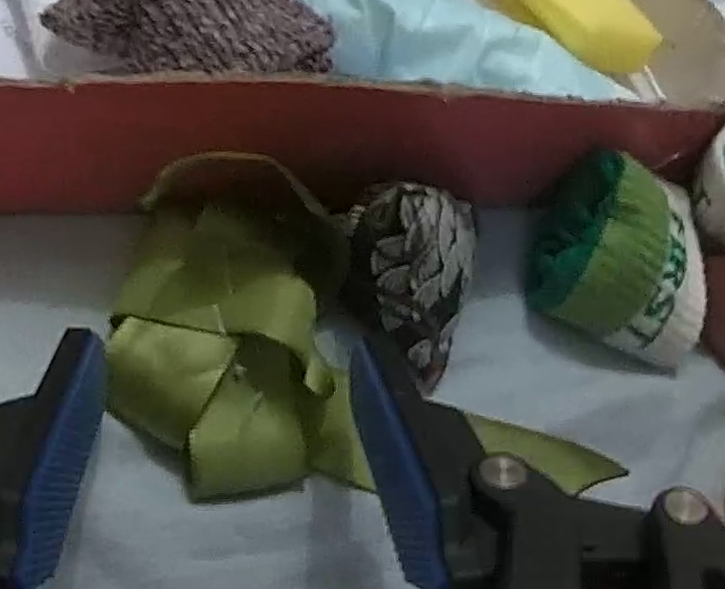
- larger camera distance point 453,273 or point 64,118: Point 453,273.
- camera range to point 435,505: 8.2 cm.
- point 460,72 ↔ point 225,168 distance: 8.6 cm.
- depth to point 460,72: 18.3 cm.
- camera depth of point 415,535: 8.5 cm.
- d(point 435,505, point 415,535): 0.7 cm.
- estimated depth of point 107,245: 14.8 cm.
